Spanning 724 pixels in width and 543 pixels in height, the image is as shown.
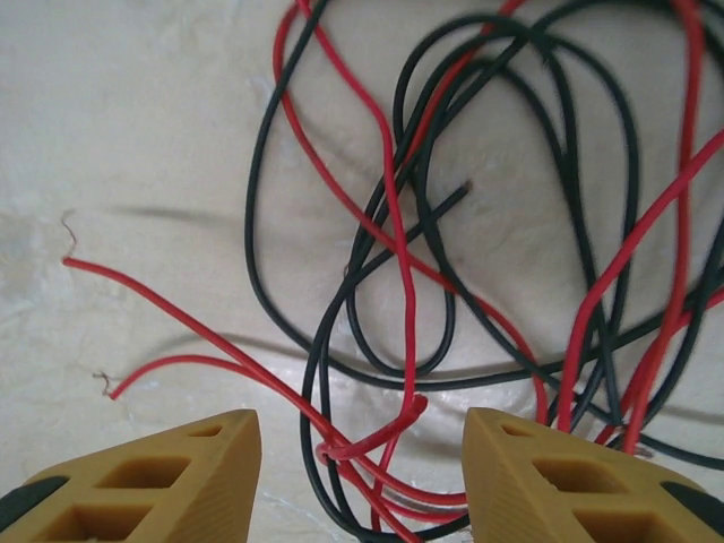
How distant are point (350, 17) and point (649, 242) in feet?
0.389

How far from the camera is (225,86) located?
16.1 centimetres

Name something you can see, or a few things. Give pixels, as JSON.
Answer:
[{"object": "kinked red strand", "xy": [402, 413]}]

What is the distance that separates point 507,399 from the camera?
0.154m

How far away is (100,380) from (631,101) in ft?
0.762

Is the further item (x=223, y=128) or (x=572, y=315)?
(x=223, y=128)

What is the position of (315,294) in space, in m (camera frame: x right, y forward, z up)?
(-0.016, 0.166, -0.010)

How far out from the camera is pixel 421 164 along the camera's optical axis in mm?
142

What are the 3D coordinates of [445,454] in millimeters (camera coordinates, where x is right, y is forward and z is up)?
(32, 163, -68)

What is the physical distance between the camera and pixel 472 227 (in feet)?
0.483

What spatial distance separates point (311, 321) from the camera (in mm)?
168

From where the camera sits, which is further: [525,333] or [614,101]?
[525,333]

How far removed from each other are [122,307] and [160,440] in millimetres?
133

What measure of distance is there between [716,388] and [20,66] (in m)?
0.281

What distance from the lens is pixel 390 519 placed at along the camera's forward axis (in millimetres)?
144

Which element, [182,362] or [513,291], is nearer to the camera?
[513,291]

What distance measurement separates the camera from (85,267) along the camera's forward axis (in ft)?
0.617

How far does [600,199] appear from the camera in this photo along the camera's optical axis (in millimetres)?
136
